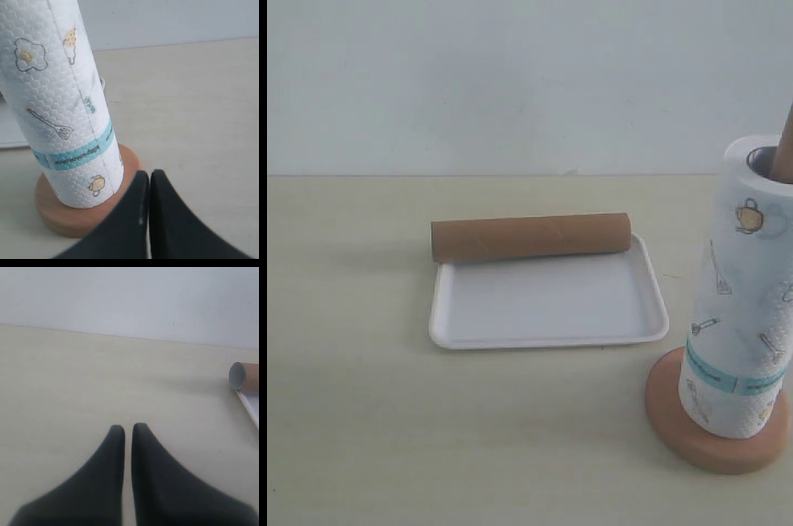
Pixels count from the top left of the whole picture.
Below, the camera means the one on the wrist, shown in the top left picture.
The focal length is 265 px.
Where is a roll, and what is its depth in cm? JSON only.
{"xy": [61, 103], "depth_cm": 18.9}
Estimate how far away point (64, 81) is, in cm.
18.2
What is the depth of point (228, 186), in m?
0.308
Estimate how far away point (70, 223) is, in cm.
27.2
